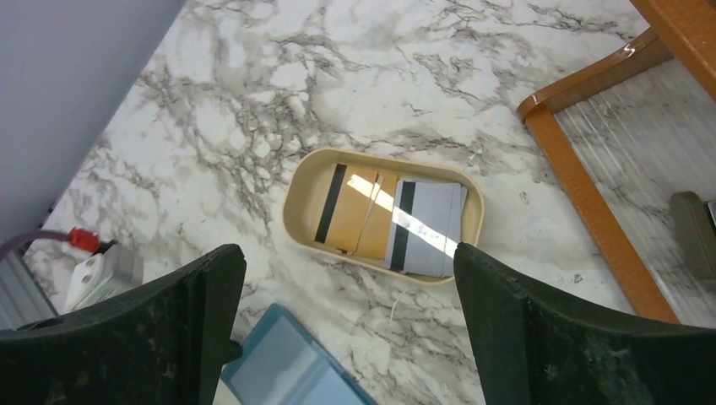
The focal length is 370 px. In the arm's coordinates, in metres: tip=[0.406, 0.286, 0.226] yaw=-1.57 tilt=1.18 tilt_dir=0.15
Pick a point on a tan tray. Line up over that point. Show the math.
Tan tray: pixel (311, 177)
Spot straight below the gripper: (433, 283)
Gap right in the image ≈ -0.119 m
Gap up in the image ≈ 0.113 m
Image right, in the arm's axes = (cos(yaw), sin(yaw)) = (cos(-1.57), sin(-1.57)) = (0.001, -1.000)
Image up, in the arm's axes = (-sin(yaw), cos(yaw)) = (1.000, 0.001)
Move = gap right × image right + gap up × image up = -0.119 × (0.001, -1.000) + 0.113 × (1.000, 0.001) = (0.113, 0.119) m
Goal = tip + move = (0.406, 0.286) + (0.113, 0.119) = (0.519, 0.405) m
Length of the move = √(0.113² + 0.119²) = 0.164 m
Already lined up (within 0.02 m)? 0.164 ≥ 0.02, so no
